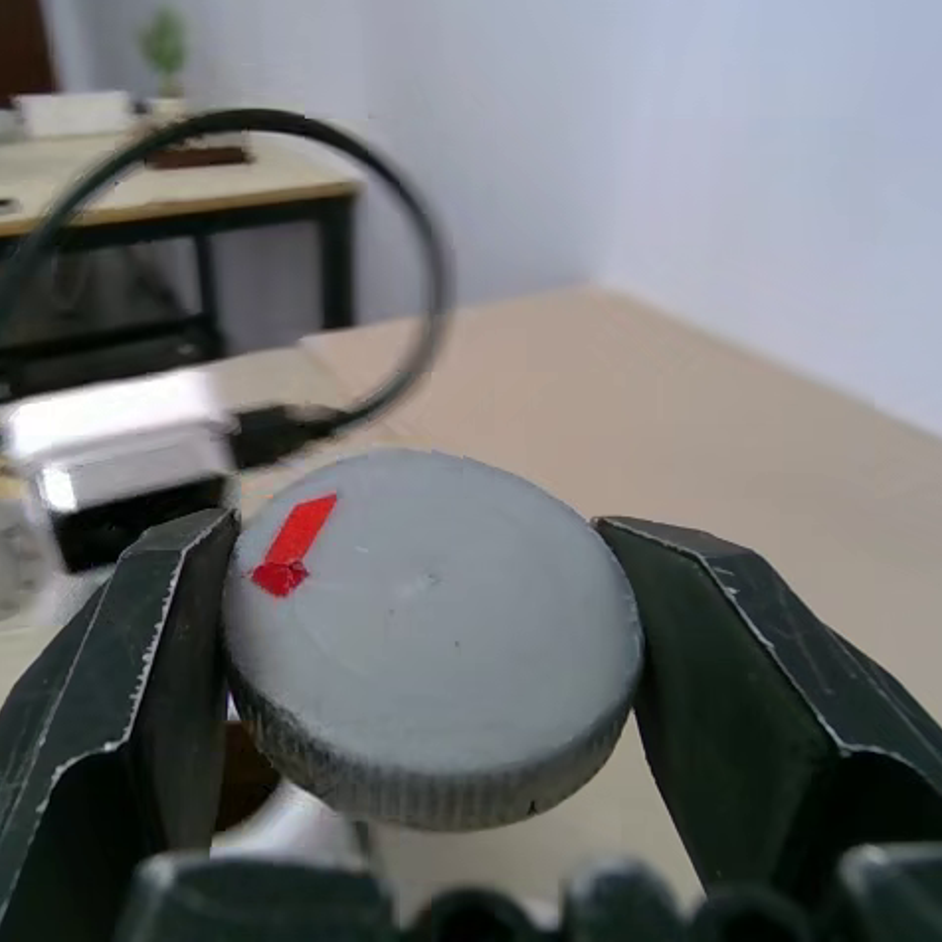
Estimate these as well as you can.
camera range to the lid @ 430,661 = 7.9 centimetres.
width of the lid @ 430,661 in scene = 4.4 centimetres.
